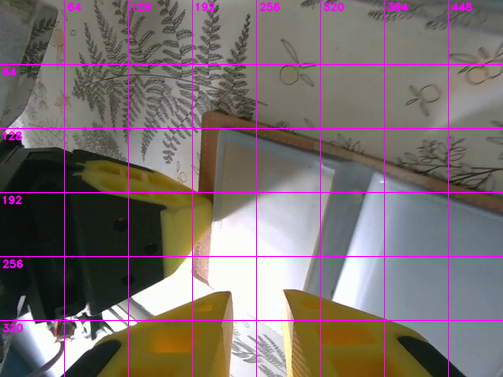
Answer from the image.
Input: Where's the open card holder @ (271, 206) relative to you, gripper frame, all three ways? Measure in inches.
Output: Right 0.3 inches; up 0.3 inches; forward 2.0 inches
